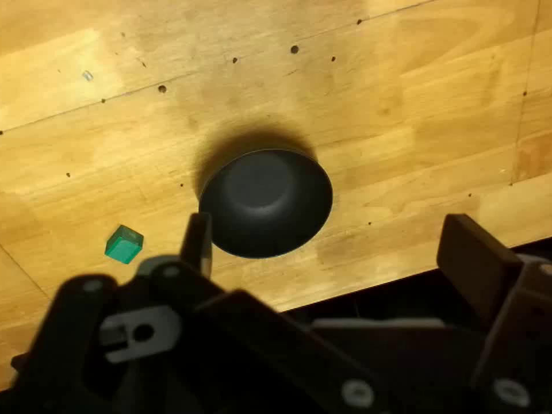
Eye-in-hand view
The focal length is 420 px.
Checking the spot at (149, 299) against the spot at (129, 114), the farther from the camera turns out to be the spot at (129, 114).
In this photo, of the spot at (91, 215) and the spot at (94, 332), the more distant one is the spot at (91, 215).
distance from the spot at (129, 114) to the spot at (149, 299) is roughly 0.432 metres
Subtracting the depth of the spot at (114, 114) from that of the spot at (533, 68) gives 0.075 metres.
